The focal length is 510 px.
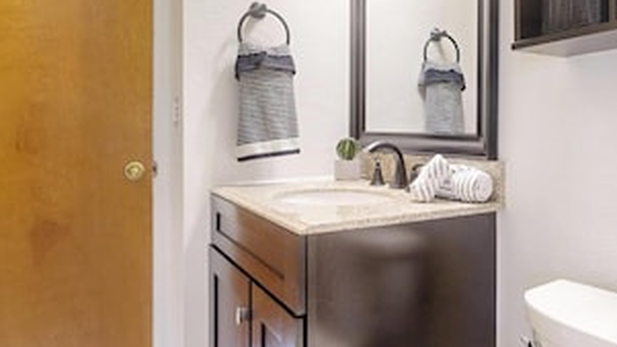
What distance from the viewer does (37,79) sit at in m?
1.83

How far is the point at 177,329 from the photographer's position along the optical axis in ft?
6.12

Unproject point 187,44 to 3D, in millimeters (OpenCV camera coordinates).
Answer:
(-377, -424, 1716)

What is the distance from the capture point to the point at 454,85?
4.71 ft

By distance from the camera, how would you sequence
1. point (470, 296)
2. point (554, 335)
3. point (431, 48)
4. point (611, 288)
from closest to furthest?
1. point (554, 335)
2. point (611, 288)
3. point (470, 296)
4. point (431, 48)

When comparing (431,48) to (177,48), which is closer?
(431,48)

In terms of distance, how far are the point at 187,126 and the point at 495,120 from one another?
3.24ft

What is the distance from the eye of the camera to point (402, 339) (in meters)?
1.17

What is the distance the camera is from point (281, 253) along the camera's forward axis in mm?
1172

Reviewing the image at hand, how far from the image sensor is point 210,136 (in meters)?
1.77

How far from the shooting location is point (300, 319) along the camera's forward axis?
1.10m

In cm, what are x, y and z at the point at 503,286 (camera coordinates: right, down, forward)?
(50, 29, 127)

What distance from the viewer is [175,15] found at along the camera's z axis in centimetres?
182

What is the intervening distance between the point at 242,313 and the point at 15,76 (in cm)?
109

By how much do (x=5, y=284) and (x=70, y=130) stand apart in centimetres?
53

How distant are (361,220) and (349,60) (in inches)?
37.2

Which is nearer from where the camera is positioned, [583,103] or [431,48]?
[583,103]

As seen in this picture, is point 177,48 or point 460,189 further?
point 177,48

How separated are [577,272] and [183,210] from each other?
120 cm

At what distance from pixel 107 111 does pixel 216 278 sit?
708 millimetres

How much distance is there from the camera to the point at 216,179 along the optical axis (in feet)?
5.87

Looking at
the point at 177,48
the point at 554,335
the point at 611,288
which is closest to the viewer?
the point at 554,335

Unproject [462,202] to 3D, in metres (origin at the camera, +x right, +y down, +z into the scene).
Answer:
(0.40, 0.07, 1.28)
